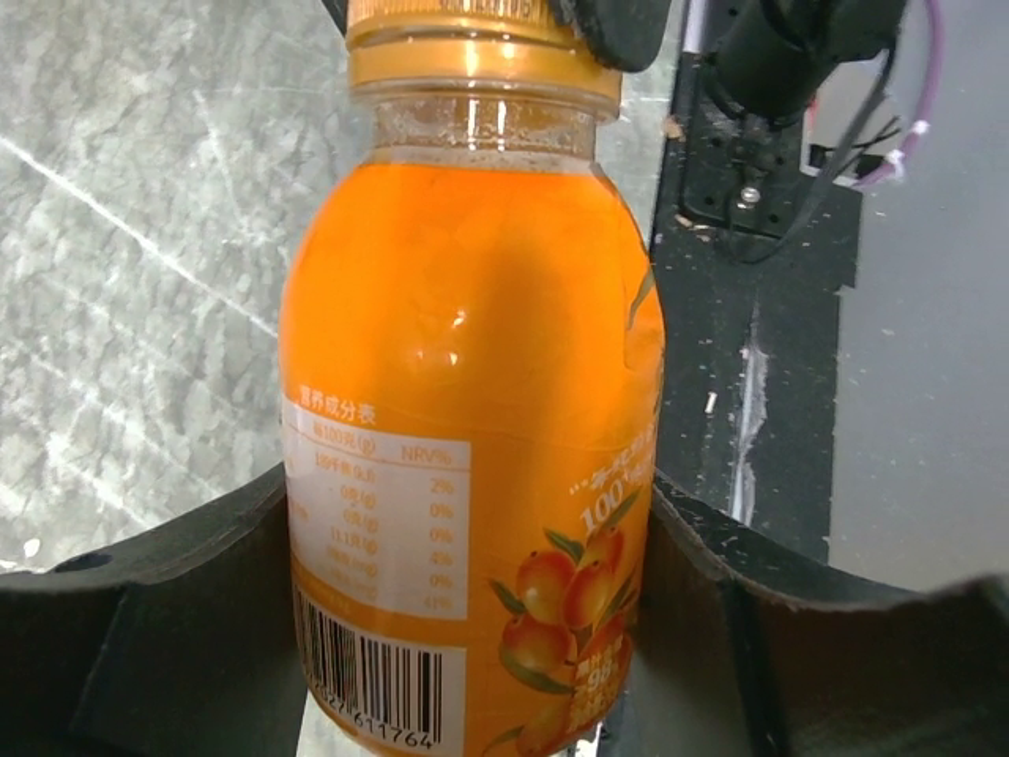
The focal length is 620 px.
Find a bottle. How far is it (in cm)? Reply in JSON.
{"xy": [470, 316], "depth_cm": 7.7}
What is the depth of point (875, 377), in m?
0.34
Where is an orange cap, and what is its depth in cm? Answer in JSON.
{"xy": [495, 43], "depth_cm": 7.6}
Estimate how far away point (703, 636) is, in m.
0.08
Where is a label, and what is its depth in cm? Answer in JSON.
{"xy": [376, 500], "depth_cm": 8.1}
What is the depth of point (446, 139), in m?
0.08
